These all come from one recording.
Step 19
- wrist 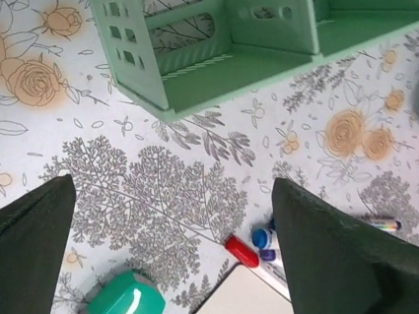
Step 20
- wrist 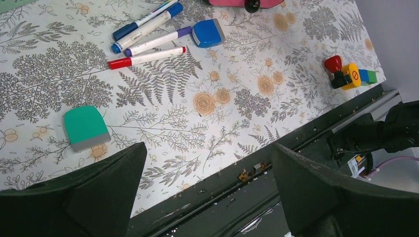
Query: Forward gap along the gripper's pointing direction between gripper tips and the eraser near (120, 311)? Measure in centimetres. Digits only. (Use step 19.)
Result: 0.9
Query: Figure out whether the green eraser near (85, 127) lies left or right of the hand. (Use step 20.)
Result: left
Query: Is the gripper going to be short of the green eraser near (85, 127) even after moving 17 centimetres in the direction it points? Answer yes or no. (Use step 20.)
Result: No.
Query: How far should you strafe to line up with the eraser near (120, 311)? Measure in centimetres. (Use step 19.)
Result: left: 3.6
